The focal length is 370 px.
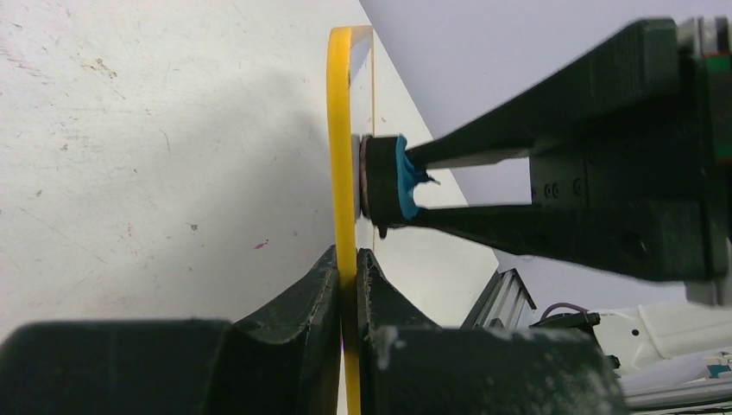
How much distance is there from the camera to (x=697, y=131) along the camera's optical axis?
98 mm

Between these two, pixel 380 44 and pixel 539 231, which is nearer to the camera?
pixel 539 231

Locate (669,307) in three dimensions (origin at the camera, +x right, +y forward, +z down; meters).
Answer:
(0.316, 0.382, 0.098)

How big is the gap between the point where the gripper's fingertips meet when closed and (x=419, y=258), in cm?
35.4

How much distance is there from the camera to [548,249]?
13.0 cm

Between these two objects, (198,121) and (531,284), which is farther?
(531,284)

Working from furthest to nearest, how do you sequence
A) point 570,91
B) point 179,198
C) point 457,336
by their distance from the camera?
point 179,198
point 570,91
point 457,336

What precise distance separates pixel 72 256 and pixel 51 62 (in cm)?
12.9

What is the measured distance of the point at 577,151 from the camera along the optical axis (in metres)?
0.15

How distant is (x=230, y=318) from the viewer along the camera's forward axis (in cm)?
25.1

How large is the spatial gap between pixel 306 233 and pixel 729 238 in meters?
0.29

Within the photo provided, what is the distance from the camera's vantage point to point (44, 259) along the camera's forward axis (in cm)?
18.7

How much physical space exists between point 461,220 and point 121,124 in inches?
9.23

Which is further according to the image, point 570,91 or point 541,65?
point 541,65

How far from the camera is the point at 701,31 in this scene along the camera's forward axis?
0.10 meters

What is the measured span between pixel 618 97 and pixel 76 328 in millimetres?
131

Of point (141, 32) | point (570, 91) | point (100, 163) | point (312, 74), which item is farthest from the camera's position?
point (312, 74)

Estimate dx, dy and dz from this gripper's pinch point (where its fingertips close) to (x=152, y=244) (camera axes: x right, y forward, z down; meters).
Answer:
(-0.127, 0.083, 0.003)

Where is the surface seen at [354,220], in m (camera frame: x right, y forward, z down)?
(-0.003, 0.109, 0.002)

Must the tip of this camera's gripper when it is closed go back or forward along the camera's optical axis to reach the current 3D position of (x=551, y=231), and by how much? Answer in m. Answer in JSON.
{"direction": "back", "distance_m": 0.020}

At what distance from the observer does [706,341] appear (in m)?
0.36

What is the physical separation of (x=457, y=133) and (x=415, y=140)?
518 mm

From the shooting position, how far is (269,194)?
33.1 cm

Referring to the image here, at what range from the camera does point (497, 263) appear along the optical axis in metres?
0.72

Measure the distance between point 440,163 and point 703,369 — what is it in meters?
0.71

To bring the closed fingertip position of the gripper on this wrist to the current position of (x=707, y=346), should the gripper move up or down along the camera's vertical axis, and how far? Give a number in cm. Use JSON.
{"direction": "down", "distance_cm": 11.2}

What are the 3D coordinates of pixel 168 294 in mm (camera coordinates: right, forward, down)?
(-120, 227, 50)
